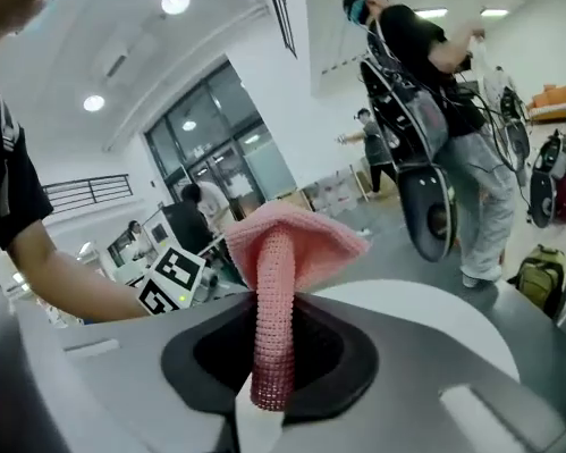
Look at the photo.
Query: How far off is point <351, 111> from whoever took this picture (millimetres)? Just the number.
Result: 3036
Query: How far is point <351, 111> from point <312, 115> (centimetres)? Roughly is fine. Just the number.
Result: 84
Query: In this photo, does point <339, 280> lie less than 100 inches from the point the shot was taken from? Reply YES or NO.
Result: YES.
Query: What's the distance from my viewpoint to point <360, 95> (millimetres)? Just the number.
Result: 2877
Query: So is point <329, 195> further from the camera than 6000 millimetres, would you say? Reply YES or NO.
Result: NO.
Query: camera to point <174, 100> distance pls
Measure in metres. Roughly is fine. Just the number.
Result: 3.48
